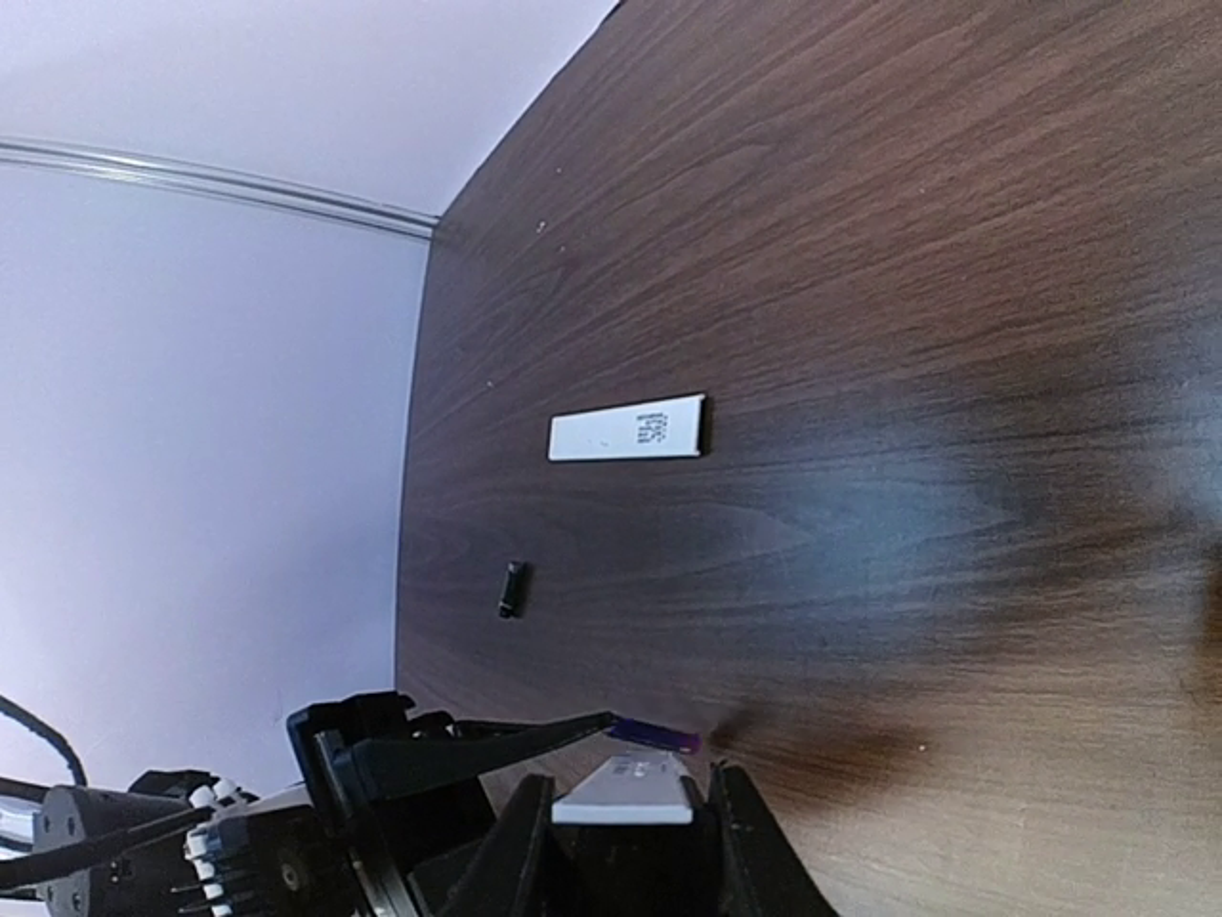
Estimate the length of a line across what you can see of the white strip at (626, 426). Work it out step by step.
True size ≈ 2.8 cm
Edges: (625, 406), (628, 458)
Size in the image = √((628 - 625)² + (458 - 406)²) = 52 px
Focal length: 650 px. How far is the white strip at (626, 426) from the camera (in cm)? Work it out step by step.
Depth = focal length × true size / size in the image = 650 × 2.8 / 52 = 35.0 cm
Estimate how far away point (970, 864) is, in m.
0.159
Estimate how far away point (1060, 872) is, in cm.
13.4
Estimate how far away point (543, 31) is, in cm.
50.4
